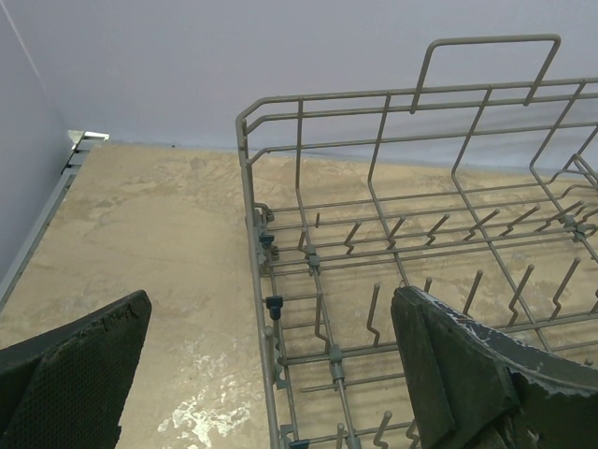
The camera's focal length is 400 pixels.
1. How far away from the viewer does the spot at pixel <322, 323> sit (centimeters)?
Depth: 40.3 cm.
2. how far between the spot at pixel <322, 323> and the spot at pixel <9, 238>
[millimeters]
Approximately 374 mm.
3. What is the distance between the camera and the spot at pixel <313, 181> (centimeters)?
About 52.4 cm from the camera.
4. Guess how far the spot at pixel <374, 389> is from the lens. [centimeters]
Approximately 36.7 cm.
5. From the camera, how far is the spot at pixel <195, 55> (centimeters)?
47.2 cm.
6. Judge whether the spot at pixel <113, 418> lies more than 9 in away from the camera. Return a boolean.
false
